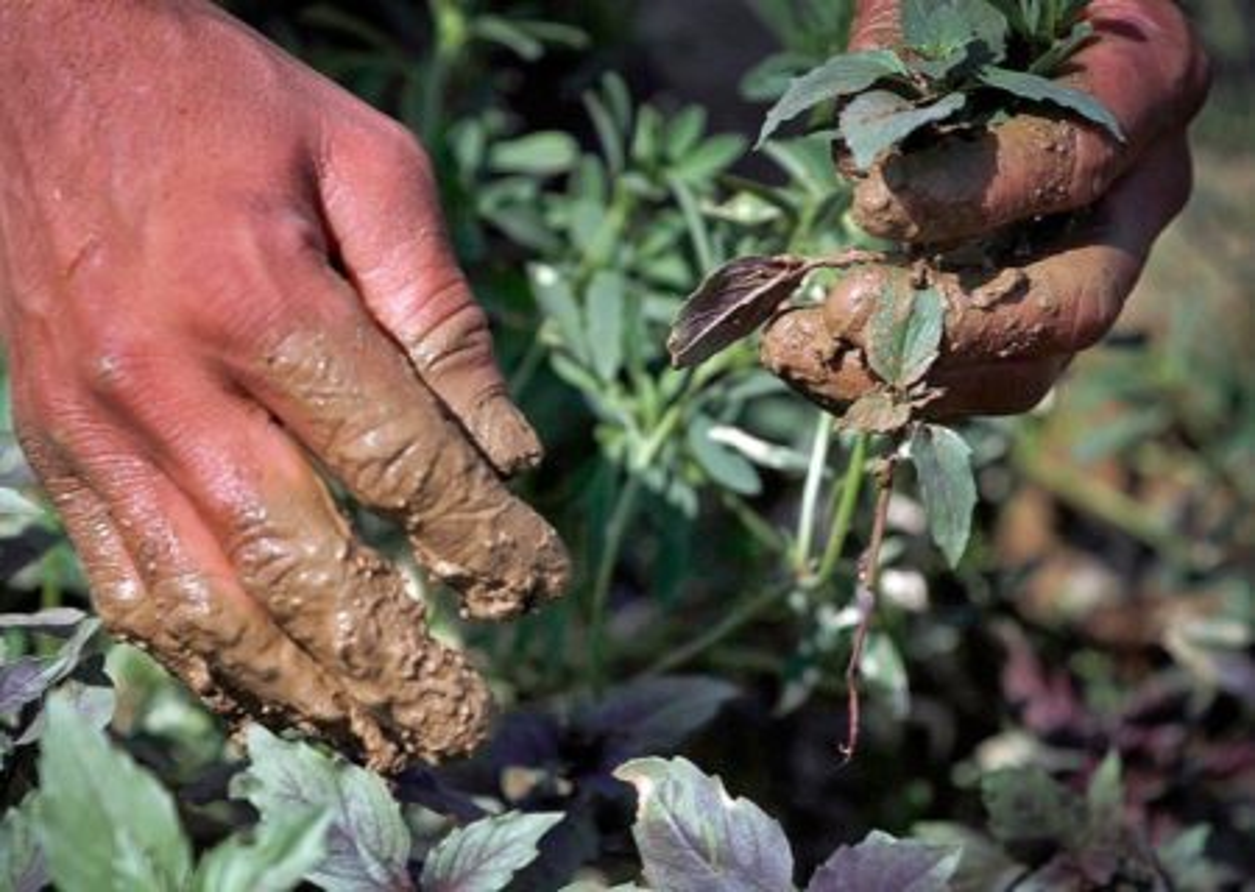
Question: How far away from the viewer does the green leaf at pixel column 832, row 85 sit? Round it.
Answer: 72 centimetres

